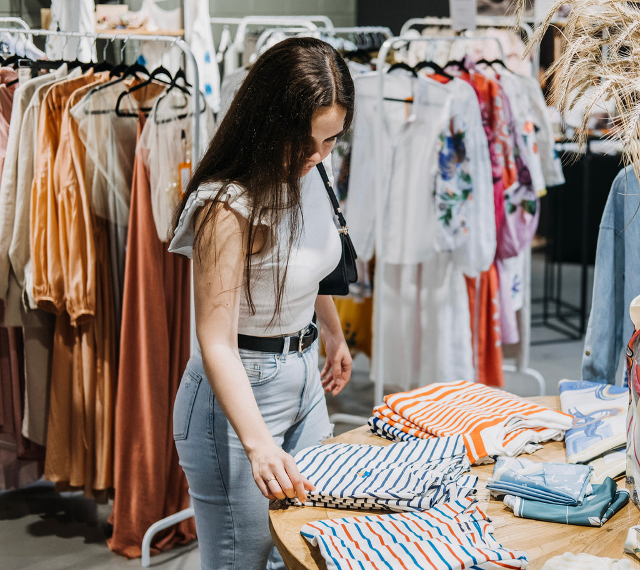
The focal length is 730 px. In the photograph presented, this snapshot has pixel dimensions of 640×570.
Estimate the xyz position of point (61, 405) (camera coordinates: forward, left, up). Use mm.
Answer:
(2355, 837, -392)

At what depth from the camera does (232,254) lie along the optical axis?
1228mm

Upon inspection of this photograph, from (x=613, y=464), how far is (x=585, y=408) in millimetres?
249

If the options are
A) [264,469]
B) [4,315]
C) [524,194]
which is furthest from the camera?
[524,194]

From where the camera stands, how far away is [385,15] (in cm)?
559

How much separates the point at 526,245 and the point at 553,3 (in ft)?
7.01

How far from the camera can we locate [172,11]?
334 cm

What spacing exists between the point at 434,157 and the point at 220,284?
78.2 inches

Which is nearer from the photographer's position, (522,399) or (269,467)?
(269,467)

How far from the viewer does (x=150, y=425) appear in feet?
7.85

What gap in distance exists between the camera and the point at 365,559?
96 centimetres

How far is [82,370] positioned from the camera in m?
2.38

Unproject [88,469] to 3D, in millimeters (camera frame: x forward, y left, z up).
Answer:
(2445, 779, -621)

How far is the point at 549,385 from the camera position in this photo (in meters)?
4.24

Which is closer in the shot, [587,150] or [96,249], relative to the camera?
[96,249]

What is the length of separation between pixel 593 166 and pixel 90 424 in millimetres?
5885

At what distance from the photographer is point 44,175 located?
2180 millimetres

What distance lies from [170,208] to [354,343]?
162 centimetres

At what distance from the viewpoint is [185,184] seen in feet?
7.06

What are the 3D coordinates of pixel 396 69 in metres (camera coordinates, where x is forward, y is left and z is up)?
(3.18, -0.33, 0.94)

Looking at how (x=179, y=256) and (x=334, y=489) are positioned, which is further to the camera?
(x=179, y=256)

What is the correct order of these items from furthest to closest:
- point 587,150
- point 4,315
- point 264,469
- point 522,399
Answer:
point 587,150 > point 4,315 > point 522,399 > point 264,469

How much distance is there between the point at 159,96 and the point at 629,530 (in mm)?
1884
